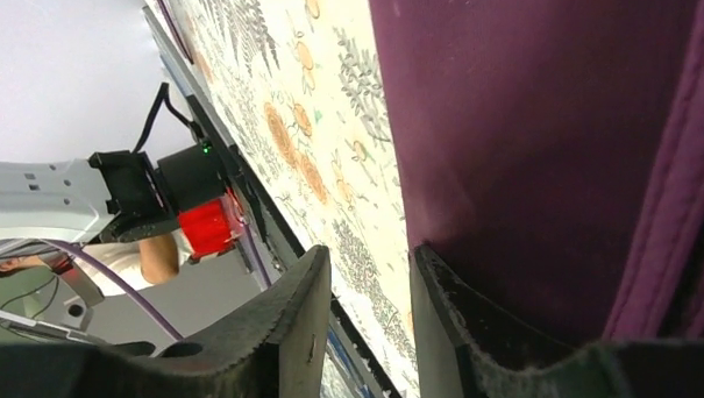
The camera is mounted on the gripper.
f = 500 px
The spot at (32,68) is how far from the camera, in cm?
68.2cm
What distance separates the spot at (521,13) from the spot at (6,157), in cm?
84.7cm
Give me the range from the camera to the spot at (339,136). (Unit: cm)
19.6cm
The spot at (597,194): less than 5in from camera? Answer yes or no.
yes
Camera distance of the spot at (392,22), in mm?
117mm
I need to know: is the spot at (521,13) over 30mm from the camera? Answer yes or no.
yes
